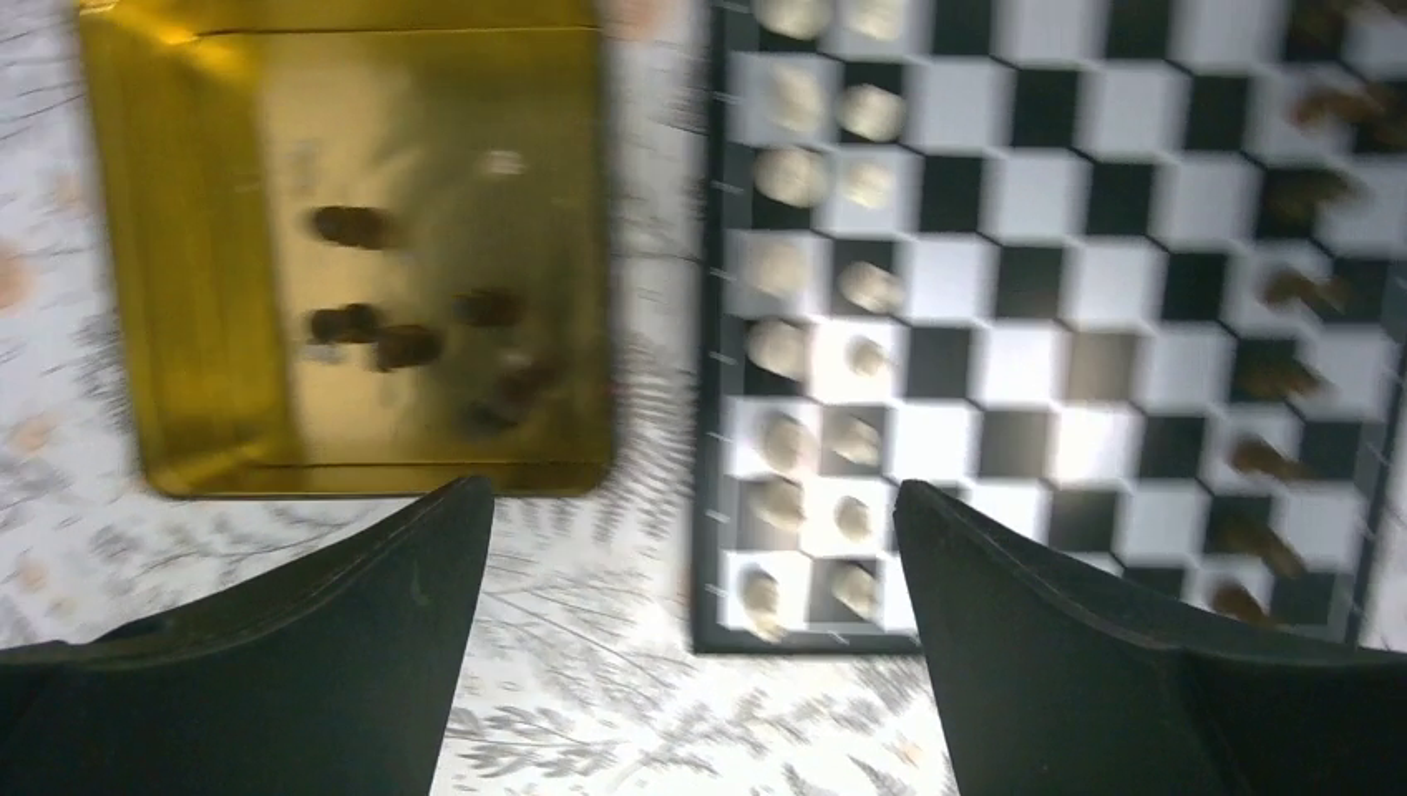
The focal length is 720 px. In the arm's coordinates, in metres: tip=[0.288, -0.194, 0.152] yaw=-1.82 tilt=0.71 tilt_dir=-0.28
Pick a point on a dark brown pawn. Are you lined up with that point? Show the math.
Dark brown pawn: pixel (407, 344)
Where the gripper would land if it went straight down: (694, 400)
Gap right in the picture ≈ -0.115 m
Gap up in the picture ≈ 0.021 m
Picture right, in the arm's axes = (cos(yaw), sin(yaw)) = (cos(-1.82), sin(-1.82)) = (-0.247, -0.969)
Picture up, in the arm's axes = (-sin(yaw), cos(yaw)) = (0.969, -0.247)
Move = gap right · picture right + gap up · picture up = -0.115 · (-0.247, -0.969) + 0.021 · (0.969, -0.247) = (0.049, 0.106) m
New position = tip + move = (0.288, -0.194) + (0.049, 0.106) = (0.337, -0.088) m
Distance to move = √(0.049² + 0.106²) = 0.117 m
Lined up (within 0.02 m)? 0.117 ≥ 0.02, so no
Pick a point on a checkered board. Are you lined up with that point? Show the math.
Checkered board: pixel (1077, 236)
Where the gripper would land if it went straight down: (694, 400)
Gap right in the picture ≈ 0.145 m
Gap up in the picture ≈ 0.063 m
Picture right, in the arm's axes = (cos(yaw), sin(yaw)) = (cos(-1.82), sin(-1.82)) = (-0.247, -0.969)
Picture up, in the arm's axes = (-sin(yaw), cos(yaw)) = (0.969, -0.247)
Move = gap right · picture right + gap up · picture up = 0.145 · (-0.247, -0.969) + 0.063 · (0.969, -0.247) = (0.025, -0.156) m
New position = tip + move = (0.288, -0.194) + (0.025, -0.156) = (0.313, -0.350) m
Distance to move = √(0.025² + (-0.156)²) = 0.158 m
Lined up (within 0.02 m)? 0.158 ≥ 0.02, so no
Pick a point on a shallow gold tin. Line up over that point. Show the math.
Shallow gold tin: pixel (412, 108)
Where the gripper would land if it went straight down: (694, 400)
Gap right in the picture ≈ -0.108 m
Gap up in the picture ≈ 0.112 m
Picture right, in the arm's axes = (cos(yaw), sin(yaw)) = (cos(-1.82), sin(-1.82)) = (-0.247, -0.969)
Picture up, in the arm's axes = (-sin(yaw), cos(yaw)) = (0.969, -0.247)
Move = gap right · picture right + gap up · picture up = -0.108 · (-0.247, -0.969) + 0.112 · (0.969, -0.247) = (0.135, 0.077) m
New position = tip + move = (0.288, -0.194) + (0.135, 0.077) = (0.423, -0.117) m
Distance to move = √(0.135² + 0.077²) = 0.155 m
Lined up before the move (within 0.02 m)? 0.155 ≥ 0.02, so no
